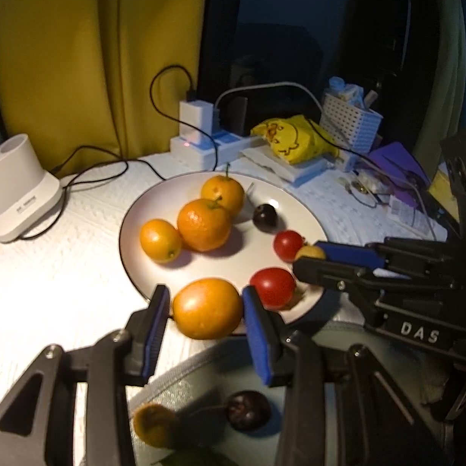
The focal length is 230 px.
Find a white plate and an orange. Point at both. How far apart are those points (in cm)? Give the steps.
White plate: at (129, 263), depth ≈ 16.1 cm
Orange: at (208, 307), depth ≈ 10.3 cm
Difference across the image ≈ 5.7 cm
Depth difference = 16.1 − 10.3 = 5.8 cm
Distance = √(difference across the image² + depth difference²) = √(5.7² + 5.8²) = 8.1 cm
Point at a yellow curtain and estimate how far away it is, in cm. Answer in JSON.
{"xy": [91, 72], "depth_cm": 19.3}
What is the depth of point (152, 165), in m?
0.310
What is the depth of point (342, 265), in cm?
11.9
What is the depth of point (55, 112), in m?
0.213
